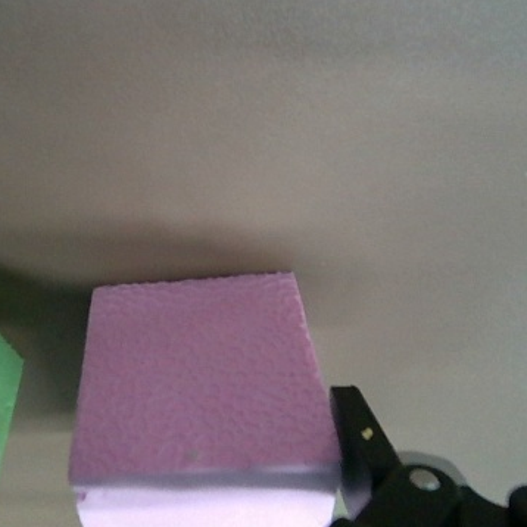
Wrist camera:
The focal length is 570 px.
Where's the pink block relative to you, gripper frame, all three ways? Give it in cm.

1.1 cm to the right, then 1.7 cm up, then 2.6 cm back

